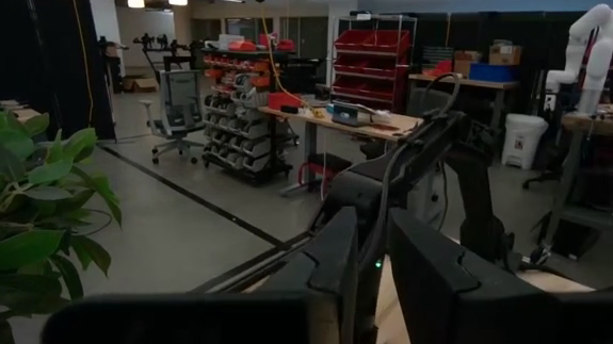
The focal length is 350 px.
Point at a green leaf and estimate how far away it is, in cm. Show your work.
Pixel: (29, 247)
Endpoints: (25, 232), (34, 261)
Span in the image = sqrt((34 - 25)^2 + (261 - 232)^2) = 30 px
Real span ≈ 2.0 cm
Depth = focal length * real span / span in the image = 350 * 2.0 / 30 = 23.3 cm
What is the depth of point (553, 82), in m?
2.154
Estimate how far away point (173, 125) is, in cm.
345.9
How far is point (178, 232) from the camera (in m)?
2.476
